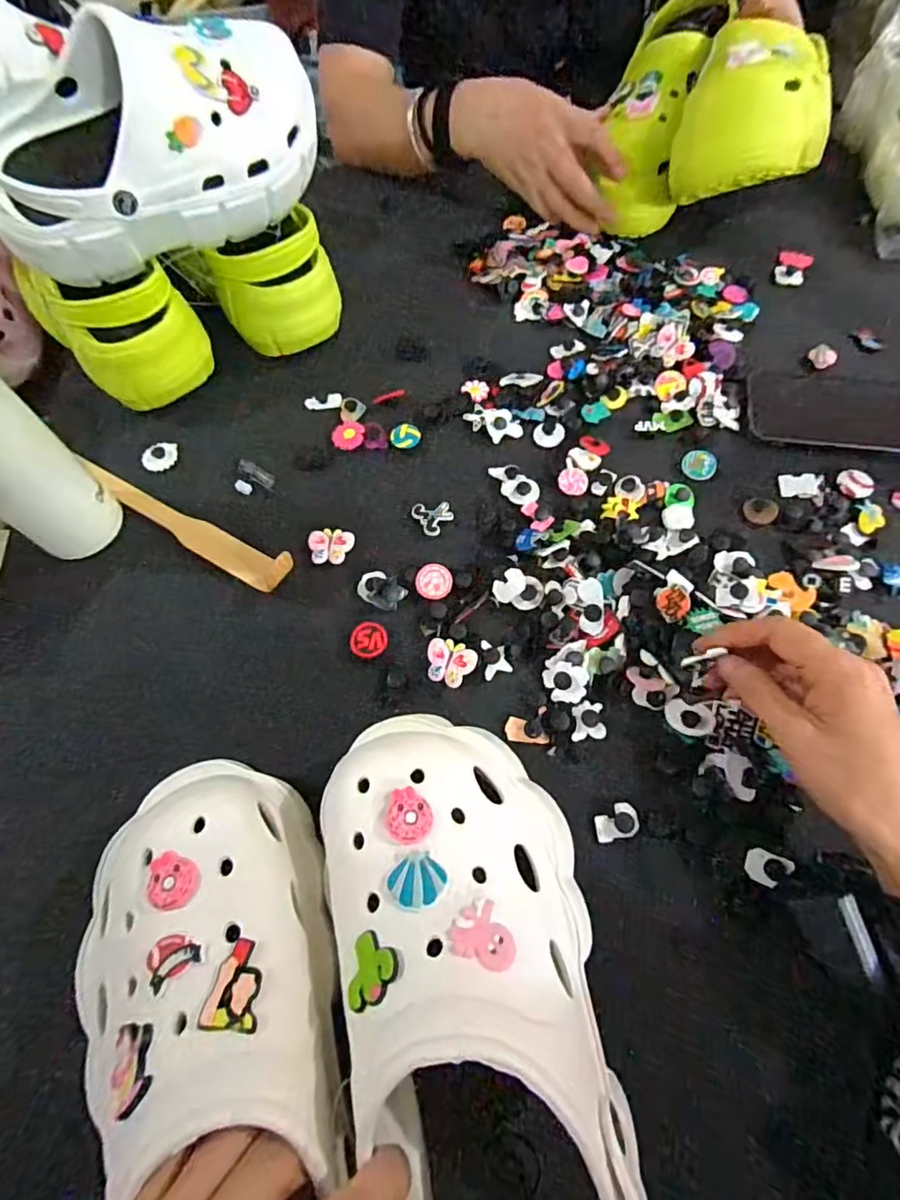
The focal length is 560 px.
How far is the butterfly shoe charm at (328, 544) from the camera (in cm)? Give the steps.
Edges: (307, 545), (354, 545)
Physical size ≈ 3.6 cm
Size in pixels = 354 − 307 = 47 px
Distance = focal length × physical size / size in pixels = 560 × 3.6 / 47 = 42.9 cm
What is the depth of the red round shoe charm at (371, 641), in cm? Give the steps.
Edges: (368, 621), (368, 661)
Physical size ≈ 2.8 cm
Size in pixels = 661 − 621 = 40 px
Distance = focal length × physical size / size in pixels = 560 × 2.8 / 40 = 39.2 cm
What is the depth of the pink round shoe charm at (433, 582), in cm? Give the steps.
Edges: (413, 583), (453, 583)
Physical size ≈ 2.9 cm
Size in pixels = 453 − 413 = 40 px
Distance = focal length × physical size / size in pixels = 560 × 2.9 / 40 = 40.6 cm
